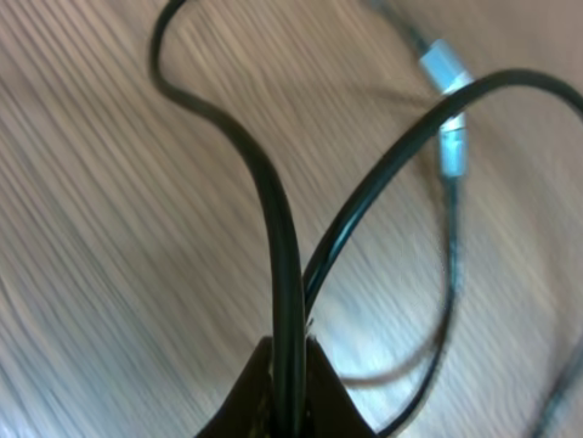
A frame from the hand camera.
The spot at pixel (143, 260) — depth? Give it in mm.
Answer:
The camera sees the spot at pixel (143, 260) at a depth of 181 mm.
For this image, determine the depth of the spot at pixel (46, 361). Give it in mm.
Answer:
In camera coordinates, the spot at pixel (46, 361) has a depth of 172 mm.
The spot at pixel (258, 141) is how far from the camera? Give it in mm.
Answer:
Measured from the camera, the spot at pixel (258, 141) is 193 mm away.
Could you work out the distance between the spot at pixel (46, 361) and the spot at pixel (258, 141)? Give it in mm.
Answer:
From the spot at pixel (46, 361) to the spot at pixel (258, 141) it is 137 mm.
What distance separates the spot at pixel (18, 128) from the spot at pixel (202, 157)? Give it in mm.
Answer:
The estimated distance from the spot at pixel (202, 157) to the spot at pixel (18, 128) is 85 mm.
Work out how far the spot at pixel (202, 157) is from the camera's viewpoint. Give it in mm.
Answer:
Seen from the camera, the spot at pixel (202, 157) lies at a depth of 190 mm.
